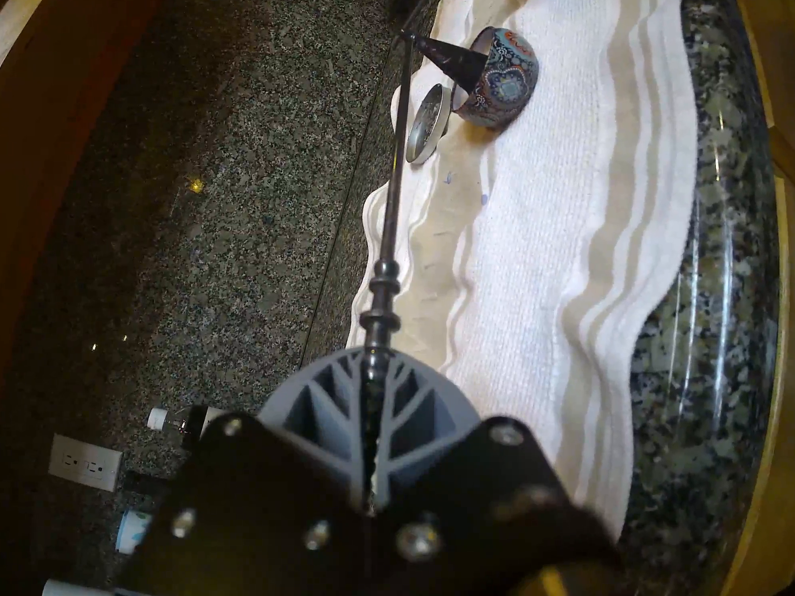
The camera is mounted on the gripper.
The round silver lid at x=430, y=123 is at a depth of 39.0 cm.
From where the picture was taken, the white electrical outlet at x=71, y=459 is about 51.9 cm away.
